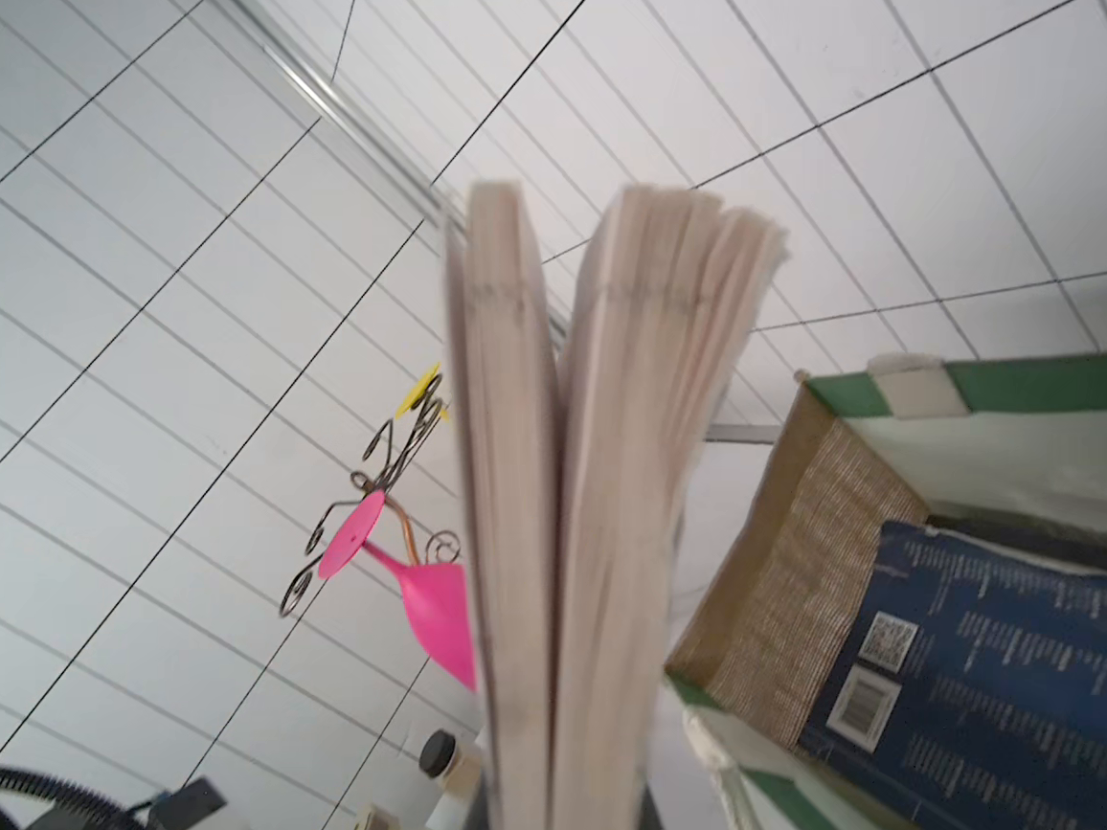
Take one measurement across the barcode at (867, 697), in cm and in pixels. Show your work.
True span ≈ 3.5 cm
Opposite edges: (849, 738), (878, 675)
Span in the image = √((878 − 849)² + (738 − 675)²) = 69 px
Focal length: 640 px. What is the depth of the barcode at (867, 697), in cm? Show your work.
Distance = focal length × true span ÷ span in the image = 640 × 3.5 ÷ 69 = 32.5 cm
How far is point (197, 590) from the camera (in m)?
0.725
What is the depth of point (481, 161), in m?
0.730
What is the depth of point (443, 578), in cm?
53.1
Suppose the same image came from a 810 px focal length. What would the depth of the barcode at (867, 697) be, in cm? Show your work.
Distance = focal length × true span ÷ span in the image = 810 × 3.5 ÷ 69 = 41.1 cm
